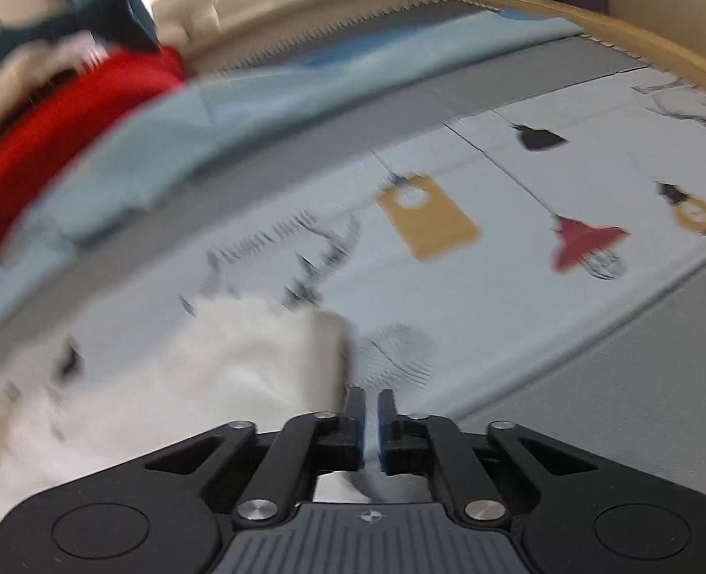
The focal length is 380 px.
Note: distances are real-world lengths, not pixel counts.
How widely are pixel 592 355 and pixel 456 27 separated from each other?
75.5 cm

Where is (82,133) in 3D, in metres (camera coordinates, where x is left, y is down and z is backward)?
(0.485, -0.280, -0.527)

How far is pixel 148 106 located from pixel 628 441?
0.761m

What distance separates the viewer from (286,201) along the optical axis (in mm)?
432

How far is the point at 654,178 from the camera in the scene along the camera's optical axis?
29.1 centimetres

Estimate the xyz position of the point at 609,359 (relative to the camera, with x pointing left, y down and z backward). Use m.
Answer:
(-0.168, 0.046, -0.210)

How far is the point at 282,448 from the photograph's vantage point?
7.9cm

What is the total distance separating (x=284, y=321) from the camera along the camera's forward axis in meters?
0.294

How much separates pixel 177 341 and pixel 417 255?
238 millimetres

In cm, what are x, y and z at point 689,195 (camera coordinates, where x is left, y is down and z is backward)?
(-32.8, -9.7, -26.5)

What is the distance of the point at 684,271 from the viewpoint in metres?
0.224

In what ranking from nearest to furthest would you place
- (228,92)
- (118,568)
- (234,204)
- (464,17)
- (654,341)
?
1. (118,568)
2. (654,341)
3. (234,204)
4. (228,92)
5. (464,17)

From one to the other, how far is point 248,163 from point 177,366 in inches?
12.90

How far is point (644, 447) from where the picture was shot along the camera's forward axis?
0.167m

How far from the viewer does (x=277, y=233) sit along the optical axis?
15.74 inches

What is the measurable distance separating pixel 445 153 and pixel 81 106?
62.2cm

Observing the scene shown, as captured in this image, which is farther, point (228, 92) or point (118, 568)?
point (228, 92)

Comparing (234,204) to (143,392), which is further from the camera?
(234,204)

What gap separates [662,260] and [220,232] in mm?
454

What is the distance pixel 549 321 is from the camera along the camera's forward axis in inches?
9.58

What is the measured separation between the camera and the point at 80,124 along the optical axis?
1.688 ft

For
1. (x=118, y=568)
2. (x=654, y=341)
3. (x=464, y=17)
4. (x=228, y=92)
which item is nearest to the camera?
(x=118, y=568)

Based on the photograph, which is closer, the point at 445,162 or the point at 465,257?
the point at 465,257
